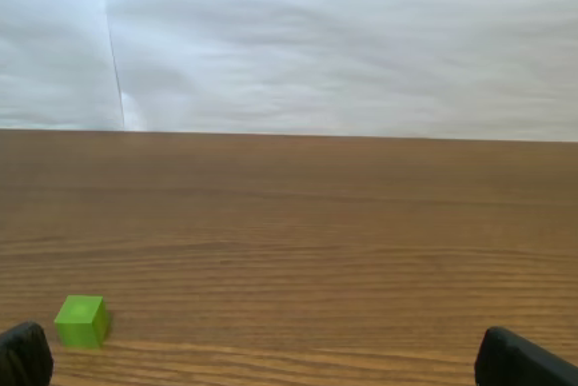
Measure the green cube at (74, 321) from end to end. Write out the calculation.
Physical size ~ 3.6 cm
Edge pixels: (55, 321), (108, 321)
Apparent size = 108 - 55 = 53 px
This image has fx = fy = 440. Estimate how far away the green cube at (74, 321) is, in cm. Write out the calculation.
Depth = focal length * physical size / apparent size = 440 * 3.6 / 53 = 29.9 cm
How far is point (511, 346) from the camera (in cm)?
8.7
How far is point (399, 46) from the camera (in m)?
0.566
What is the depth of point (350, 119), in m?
0.626
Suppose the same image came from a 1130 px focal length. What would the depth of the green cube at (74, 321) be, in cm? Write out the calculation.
Depth = focal length * physical size / apparent size = 1130 * 3.6 / 53 = 76.8 cm
